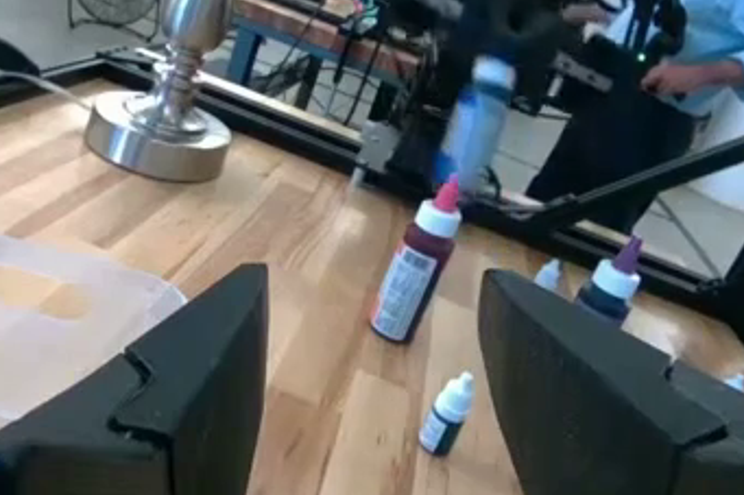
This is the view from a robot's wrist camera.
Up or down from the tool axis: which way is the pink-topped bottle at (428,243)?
down
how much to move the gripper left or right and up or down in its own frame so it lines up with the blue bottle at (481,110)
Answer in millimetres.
right by 98 / down by 66
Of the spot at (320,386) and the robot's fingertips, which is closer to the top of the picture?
the robot's fingertips
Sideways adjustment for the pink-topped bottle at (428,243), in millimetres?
right by 58
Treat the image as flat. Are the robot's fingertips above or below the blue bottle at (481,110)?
below
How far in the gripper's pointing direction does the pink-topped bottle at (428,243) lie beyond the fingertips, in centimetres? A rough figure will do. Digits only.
33
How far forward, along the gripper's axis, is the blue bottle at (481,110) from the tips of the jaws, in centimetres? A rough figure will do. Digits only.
38
